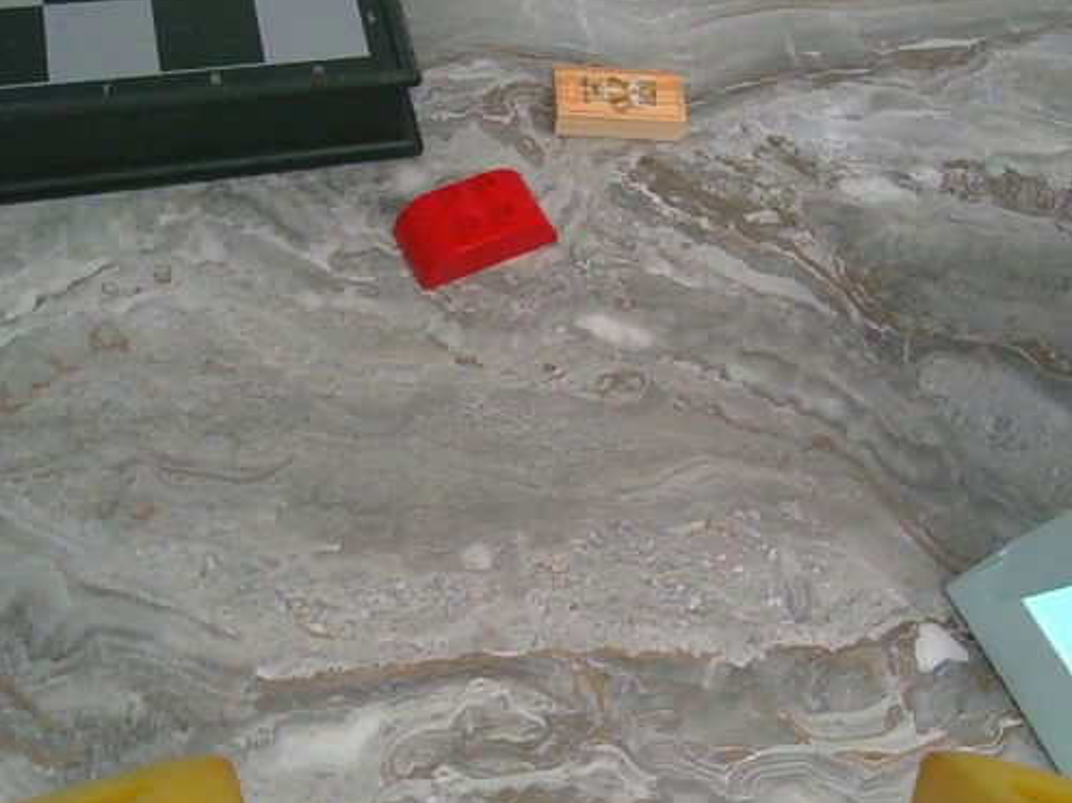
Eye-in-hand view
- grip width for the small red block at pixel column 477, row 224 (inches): 1.4
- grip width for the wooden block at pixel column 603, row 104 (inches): 1.2
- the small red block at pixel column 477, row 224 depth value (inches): 13.7
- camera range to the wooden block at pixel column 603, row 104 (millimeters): 385
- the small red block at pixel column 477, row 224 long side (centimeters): 5.9
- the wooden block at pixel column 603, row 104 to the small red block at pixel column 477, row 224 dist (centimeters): 9.3
